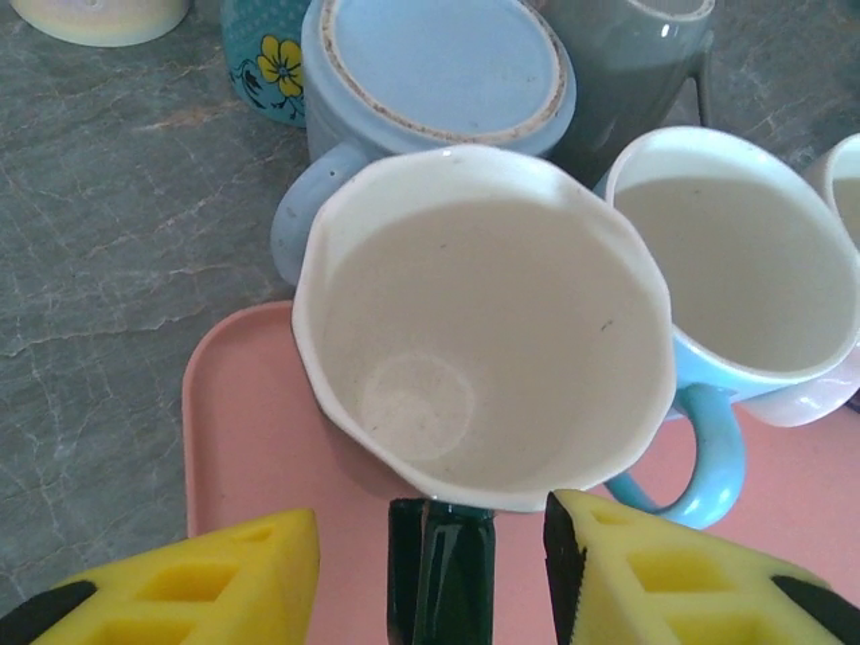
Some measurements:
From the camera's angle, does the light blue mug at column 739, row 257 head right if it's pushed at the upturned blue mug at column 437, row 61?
no

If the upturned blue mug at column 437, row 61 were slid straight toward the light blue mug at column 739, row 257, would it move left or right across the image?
right

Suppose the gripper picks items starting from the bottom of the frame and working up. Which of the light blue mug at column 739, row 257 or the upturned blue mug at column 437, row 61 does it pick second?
the upturned blue mug

